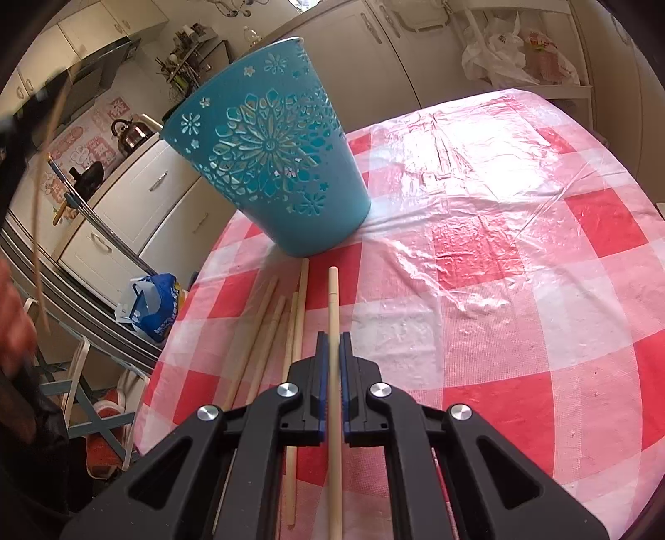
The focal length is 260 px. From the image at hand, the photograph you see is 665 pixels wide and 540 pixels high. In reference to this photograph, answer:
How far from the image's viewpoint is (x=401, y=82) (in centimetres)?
72.8

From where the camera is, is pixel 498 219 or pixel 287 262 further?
pixel 287 262

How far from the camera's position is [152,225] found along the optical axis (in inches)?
39.50

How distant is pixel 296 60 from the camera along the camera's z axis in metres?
0.120

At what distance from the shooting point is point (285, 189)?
0.170 metres

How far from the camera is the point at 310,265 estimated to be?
8.51 inches

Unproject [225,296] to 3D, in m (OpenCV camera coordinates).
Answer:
(-0.116, 0.019, 0.255)

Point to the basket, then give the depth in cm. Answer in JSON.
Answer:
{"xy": [269, 165], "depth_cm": 15.4}

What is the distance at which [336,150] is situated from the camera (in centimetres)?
17.3

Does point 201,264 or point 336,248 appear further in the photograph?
point 201,264

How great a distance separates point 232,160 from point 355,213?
0.107m

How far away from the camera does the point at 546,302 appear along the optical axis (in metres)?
0.100

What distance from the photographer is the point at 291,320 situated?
183mm

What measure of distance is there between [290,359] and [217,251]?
23.6cm

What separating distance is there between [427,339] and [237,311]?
0.562ft

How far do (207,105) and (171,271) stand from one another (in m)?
1.234

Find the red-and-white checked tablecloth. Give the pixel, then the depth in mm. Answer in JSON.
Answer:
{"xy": [499, 266], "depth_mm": 129}

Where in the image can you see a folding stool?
[95,398]

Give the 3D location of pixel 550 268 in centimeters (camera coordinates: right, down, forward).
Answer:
(12.4, -0.6, 10.8)

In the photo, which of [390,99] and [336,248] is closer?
[336,248]

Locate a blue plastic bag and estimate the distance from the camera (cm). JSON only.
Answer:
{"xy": [153, 299], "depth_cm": 65.3}
